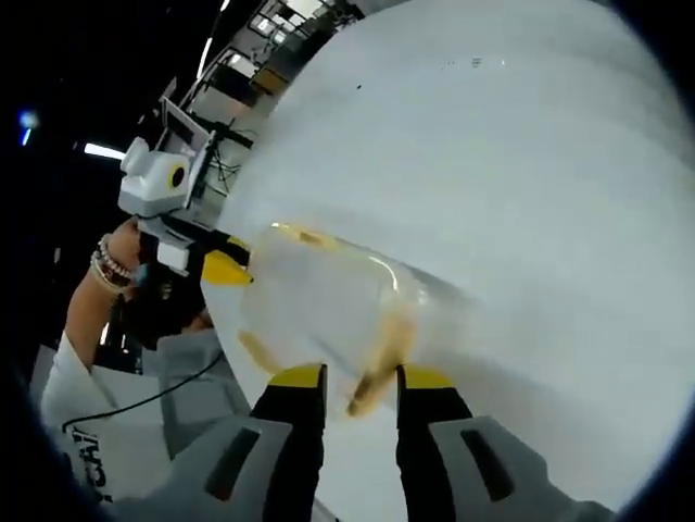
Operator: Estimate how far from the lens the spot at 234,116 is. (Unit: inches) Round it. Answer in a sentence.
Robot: From the viewpoint of this photo, the spot at 234,116 is 149 inches away.
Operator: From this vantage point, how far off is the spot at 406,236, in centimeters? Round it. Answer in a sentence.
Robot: The range from the camera to the spot at 406,236 is 20 centimeters.
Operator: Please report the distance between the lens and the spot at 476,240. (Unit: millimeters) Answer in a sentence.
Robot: Along the camera's viewing axis, the spot at 476,240 is 156 millimeters out.
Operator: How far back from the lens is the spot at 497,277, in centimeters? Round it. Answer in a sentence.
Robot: In this image, the depth of the spot at 497,277 is roughly 14 centimeters.
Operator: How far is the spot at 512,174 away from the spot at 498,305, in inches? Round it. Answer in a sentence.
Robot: As the crow flies, the spot at 512,174 to the spot at 498,305 is 4 inches.
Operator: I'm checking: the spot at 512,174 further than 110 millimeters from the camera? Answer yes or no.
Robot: Yes.
